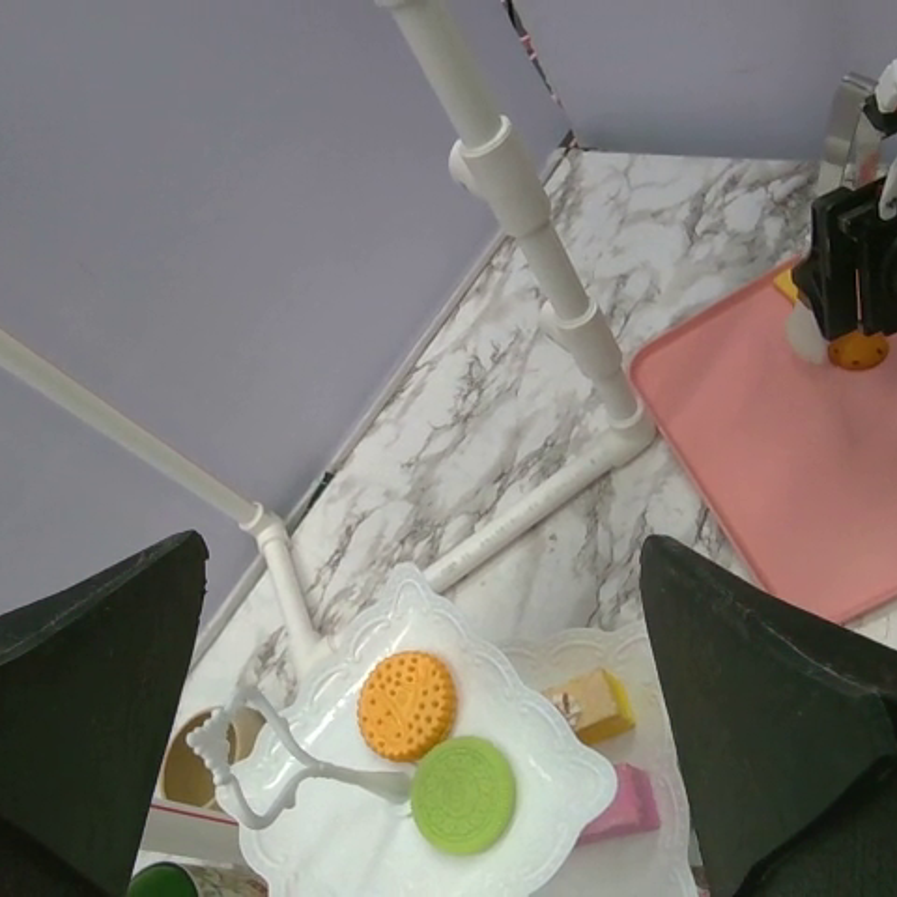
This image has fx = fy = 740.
the pink pastry at pixel [632, 813] lateral displacement (cm): 9.2 to the right
TCP to the orange biscuit at pixel [408, 692] along tool axis (cm): 4.8
lateral move to align with the orange biscuit at pixel [408, 692] (cm): 1.4 to the left
